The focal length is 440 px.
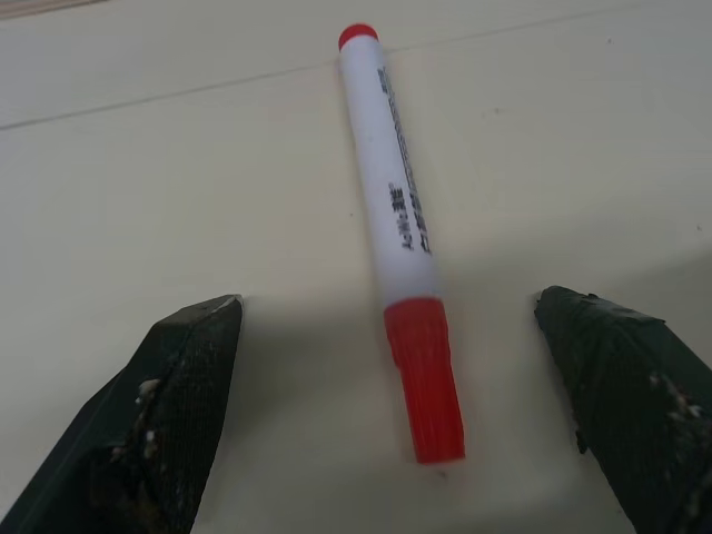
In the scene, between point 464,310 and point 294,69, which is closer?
point 464,310

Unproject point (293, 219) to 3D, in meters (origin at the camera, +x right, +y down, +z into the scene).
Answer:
(-0.018, -0.015, 0.128)

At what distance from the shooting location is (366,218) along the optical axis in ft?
0.413

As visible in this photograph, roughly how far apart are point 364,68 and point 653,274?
10.3 cm

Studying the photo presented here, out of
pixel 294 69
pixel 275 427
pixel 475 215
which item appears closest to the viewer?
pixel 275 427

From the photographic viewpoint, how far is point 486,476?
0.301ft

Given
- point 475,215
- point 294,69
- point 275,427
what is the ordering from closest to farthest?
1. point 275,427
2. point 475,215
3. point 294,69

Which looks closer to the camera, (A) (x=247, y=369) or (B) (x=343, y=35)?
(A) (x=247, y=369)

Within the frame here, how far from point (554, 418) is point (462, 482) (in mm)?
25

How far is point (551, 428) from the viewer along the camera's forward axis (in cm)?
9.6

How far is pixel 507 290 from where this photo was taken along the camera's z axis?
11.3 centimetres

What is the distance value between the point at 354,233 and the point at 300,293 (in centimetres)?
2.3

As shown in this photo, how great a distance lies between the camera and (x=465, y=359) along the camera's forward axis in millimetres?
105

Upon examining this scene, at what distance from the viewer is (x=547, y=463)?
3.65 inches

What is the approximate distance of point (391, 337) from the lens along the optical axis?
10.2 centimetres

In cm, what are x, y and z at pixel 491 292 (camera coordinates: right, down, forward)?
(3.5, 0.6, 11.3)

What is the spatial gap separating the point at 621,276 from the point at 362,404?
0.076m

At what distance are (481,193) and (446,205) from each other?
0.011 meters

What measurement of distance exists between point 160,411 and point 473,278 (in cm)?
8.1

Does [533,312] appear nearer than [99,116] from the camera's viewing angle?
Yes

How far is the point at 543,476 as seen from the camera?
9.1 cm

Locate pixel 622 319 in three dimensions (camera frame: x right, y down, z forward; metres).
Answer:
(0.045, 0.008, 0.073)

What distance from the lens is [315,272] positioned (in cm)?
11.8
